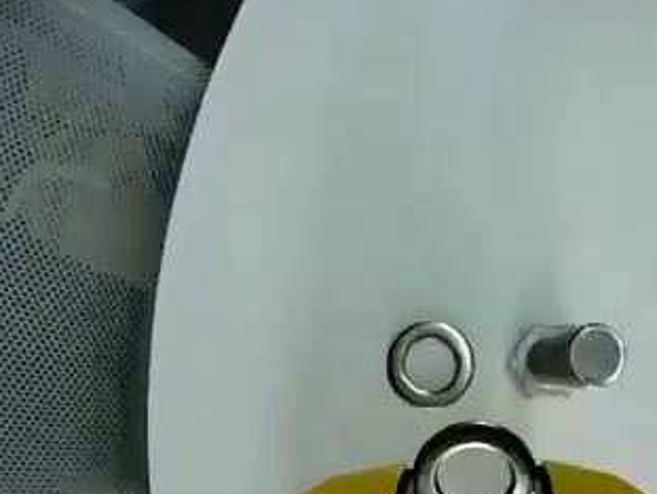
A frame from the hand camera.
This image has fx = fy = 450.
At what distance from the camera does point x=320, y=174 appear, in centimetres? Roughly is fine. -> 22 cm
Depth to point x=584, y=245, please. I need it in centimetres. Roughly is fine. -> 18 cm
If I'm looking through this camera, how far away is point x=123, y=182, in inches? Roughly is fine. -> 10 in
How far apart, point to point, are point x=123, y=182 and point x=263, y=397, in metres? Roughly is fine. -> 0.15 m
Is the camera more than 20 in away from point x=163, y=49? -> no
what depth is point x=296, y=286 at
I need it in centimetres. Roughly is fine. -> 21 cm
